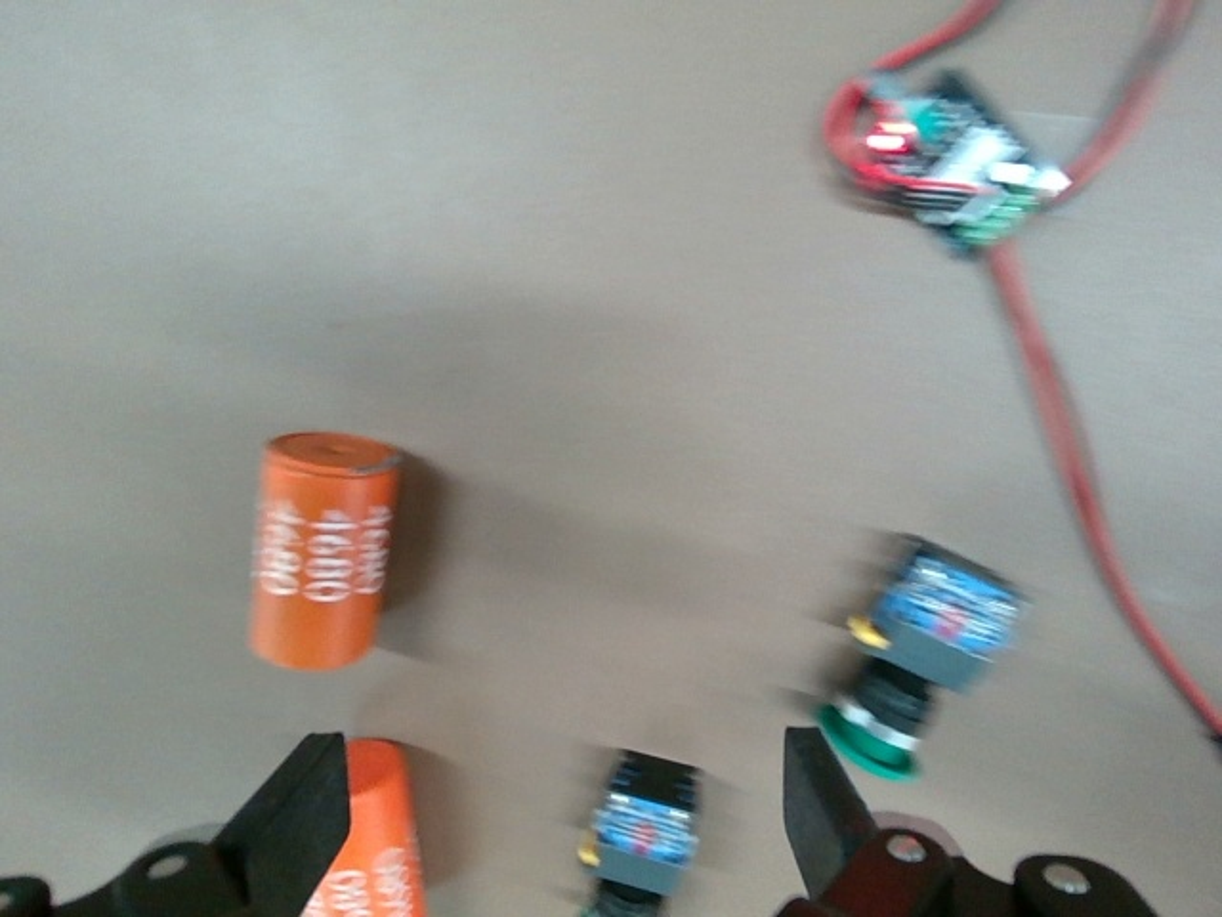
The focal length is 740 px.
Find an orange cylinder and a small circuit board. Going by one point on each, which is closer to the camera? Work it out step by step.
Orange cylinder: pixel (329, 497), depth: about 25.6 cm
Small circuit board: pixel (982, 180), depth: about 22.3 cm
Compare the depths: 22.3 < 25.6
Answer: small circuit board
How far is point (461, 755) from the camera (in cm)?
31.6
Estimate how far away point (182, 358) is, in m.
0.297
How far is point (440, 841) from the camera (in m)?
0.327
